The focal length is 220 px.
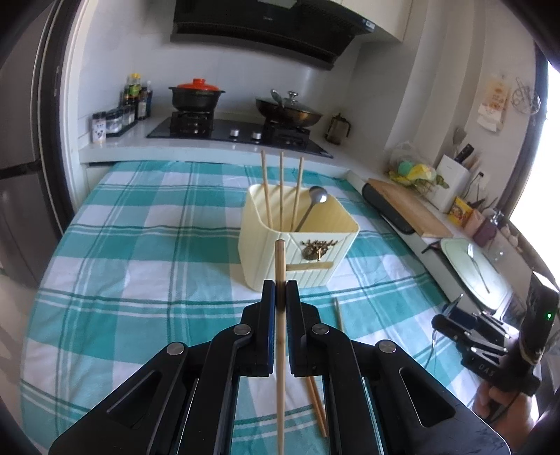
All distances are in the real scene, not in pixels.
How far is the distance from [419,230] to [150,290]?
2.087 feet

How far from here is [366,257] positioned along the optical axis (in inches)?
18.36

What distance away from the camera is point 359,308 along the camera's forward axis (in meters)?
0.351

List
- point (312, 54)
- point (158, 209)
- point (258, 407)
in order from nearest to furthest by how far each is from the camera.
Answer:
point (258, 407), point (158, 209), point (312, 54)

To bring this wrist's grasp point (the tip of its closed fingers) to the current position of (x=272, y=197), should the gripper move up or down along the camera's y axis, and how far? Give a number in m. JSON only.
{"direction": "up", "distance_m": 0.091}

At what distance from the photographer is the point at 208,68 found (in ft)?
2.801

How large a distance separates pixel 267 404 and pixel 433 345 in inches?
13.27

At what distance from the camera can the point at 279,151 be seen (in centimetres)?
75.7

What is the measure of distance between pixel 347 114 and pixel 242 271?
3.907ft

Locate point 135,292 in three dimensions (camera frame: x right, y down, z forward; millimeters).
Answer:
(-214, 91, 264)

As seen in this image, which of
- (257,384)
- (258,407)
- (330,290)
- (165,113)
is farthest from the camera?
(165,113)

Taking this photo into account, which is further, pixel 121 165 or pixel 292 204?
pixel 121 165

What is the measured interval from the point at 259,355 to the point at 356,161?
3.444 ft

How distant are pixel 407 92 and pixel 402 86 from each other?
4.0 centimetres

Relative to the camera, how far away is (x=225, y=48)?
80.4cm

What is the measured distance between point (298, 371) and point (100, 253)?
39.4cm

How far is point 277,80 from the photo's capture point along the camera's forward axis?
996 millimetres

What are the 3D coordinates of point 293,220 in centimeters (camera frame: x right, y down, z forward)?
(2.7, -1.9, 36.9)

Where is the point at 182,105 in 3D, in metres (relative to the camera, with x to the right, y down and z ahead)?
(-0.389, -0.512, 0.704)

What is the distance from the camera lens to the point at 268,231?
0.262 m

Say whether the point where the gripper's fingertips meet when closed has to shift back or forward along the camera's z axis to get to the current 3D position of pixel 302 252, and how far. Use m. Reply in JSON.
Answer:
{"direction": "forward", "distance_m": 0.163}

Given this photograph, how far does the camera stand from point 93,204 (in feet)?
1.220

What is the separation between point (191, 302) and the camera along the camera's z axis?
0.935 feet

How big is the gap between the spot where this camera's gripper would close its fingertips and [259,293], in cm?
21.2

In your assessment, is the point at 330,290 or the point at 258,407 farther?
the point at 330,290

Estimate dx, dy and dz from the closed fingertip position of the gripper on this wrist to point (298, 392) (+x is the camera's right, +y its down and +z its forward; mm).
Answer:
(25, 166, 85)

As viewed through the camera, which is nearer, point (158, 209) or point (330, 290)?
point (330, 290)
